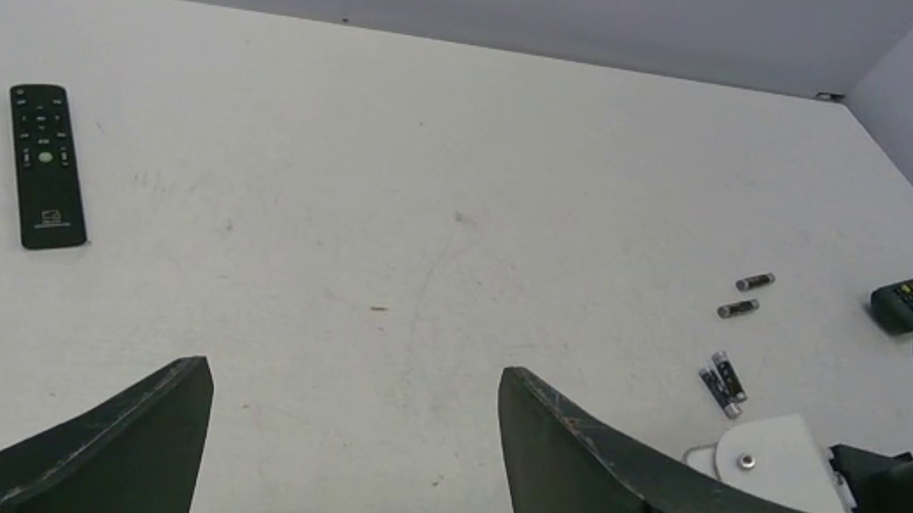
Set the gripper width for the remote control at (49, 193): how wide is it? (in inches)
Approximately 1.5 in.

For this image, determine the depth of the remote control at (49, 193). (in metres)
0.466 m.

